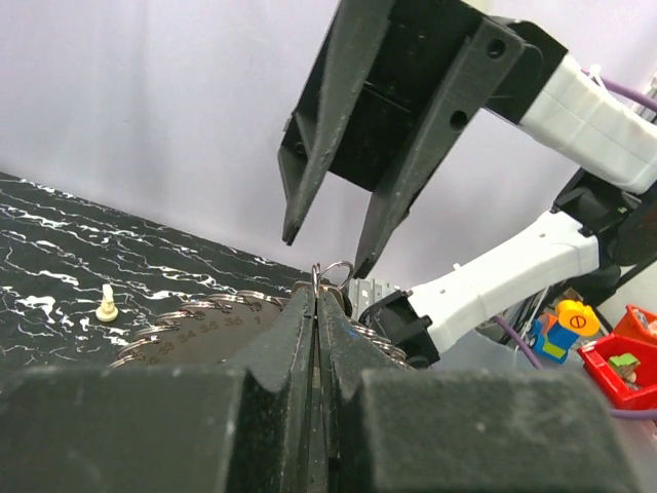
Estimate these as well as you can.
Depth check: which is nearer the camera, the surface at (575,125) or the surface at (168,152)?
the surface at (575,125)
Which would the camera see as farther away: the surface at (357,127) or the surface at (562,115)?
the surface at (562,115)
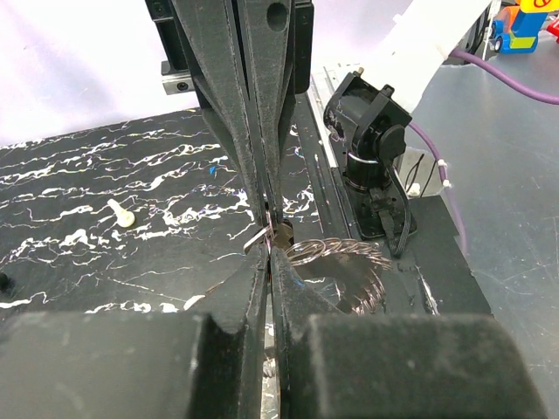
Depth check: which is nearer the camera, the surface at (315,305) or the surface at (555,238)?
the surface at (315,305)
Which would the camera see as farther away: the surface at (271,40) or the surface at (404,218)?
the surface at (404,218)
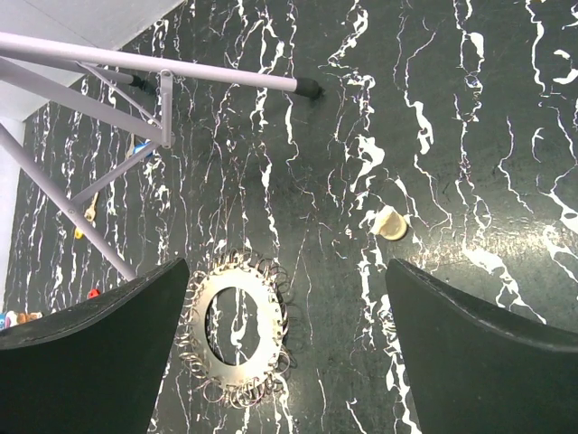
Depth check: which is nearer the camera, the surface at (42,350) or the surface at (344,192)?
the surface at (42,350)
Which would the camera see as farther away: the surface at (32,398) or the surface at (280,303)?
the surface at (280,303)
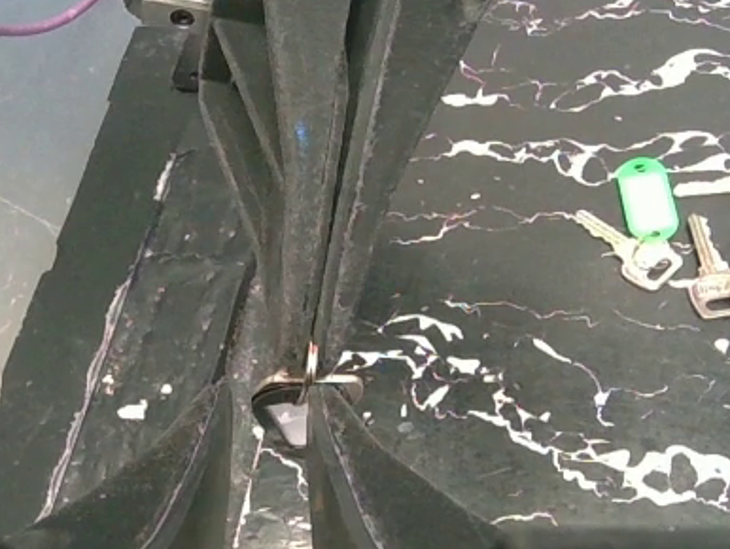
Depth check: which is nearer the camera, the surface at (528,70) or the surface at (91,455)?
the surface at (91,455)
Which would the camera see as farther away: the surface at (659,86) or the surface at (430,466)?
the surface at (659,86)
